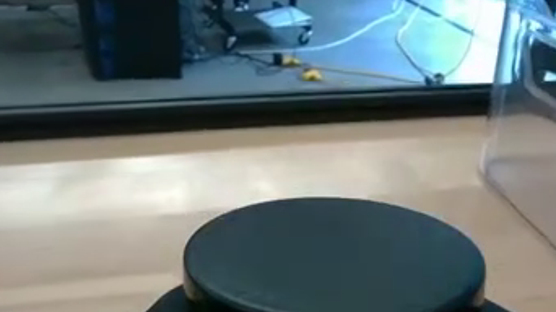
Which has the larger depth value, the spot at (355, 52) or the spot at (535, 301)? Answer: the spot at (355, 52)
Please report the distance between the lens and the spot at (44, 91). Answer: 8.3 ft
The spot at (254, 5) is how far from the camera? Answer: 12.3 ft
